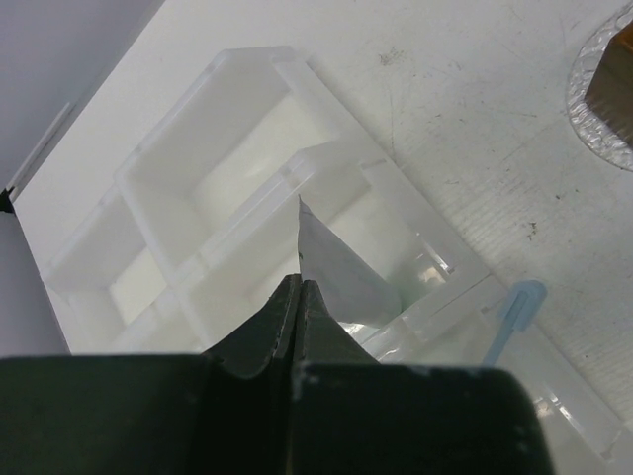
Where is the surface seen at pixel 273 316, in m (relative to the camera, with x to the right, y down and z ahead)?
(-0.011, 0.019, 0.102)

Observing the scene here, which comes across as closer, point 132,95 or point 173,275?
point 173,275

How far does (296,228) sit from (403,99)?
132mm

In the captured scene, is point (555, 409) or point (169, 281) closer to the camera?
point (555, 409)

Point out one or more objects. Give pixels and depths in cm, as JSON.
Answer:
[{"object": "pale toothpaste tube", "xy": [341, 272], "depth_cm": 17.5}]

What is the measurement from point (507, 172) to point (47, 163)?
552 millimetres

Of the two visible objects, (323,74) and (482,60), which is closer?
(482,60)

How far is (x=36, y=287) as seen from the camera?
1.781 ft

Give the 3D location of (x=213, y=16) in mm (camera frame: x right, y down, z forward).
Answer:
(-106, -235, 402)

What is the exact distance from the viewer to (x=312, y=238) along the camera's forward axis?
0.162 metres

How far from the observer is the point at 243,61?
299 millimetres

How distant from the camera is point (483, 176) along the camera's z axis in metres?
0.277

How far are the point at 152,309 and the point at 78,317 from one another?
6.11 inches

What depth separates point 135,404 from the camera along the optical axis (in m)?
0.031

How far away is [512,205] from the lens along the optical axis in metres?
0.267

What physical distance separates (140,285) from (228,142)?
0.610 feet

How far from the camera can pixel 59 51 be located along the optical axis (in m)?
0.462

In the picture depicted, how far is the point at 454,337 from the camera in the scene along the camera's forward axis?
0.886 feet
